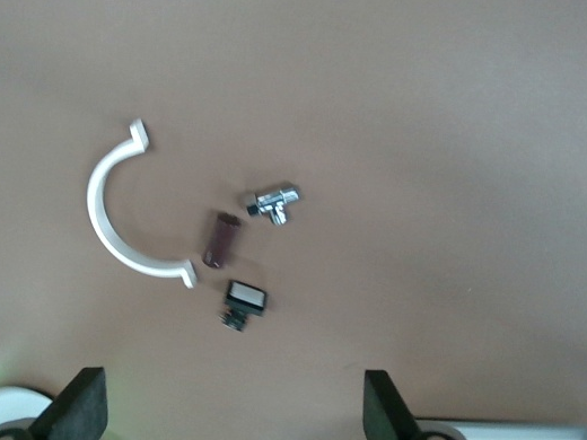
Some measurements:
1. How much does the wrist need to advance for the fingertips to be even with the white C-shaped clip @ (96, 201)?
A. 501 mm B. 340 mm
B
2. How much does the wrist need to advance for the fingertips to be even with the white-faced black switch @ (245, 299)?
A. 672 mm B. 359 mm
B
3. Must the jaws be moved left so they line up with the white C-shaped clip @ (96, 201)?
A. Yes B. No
A
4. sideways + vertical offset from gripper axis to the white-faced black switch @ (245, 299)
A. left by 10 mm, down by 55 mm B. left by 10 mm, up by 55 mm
A
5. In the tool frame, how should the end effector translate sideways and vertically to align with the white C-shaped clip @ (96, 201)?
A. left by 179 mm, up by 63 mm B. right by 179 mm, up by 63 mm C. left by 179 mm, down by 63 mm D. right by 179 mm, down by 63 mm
A
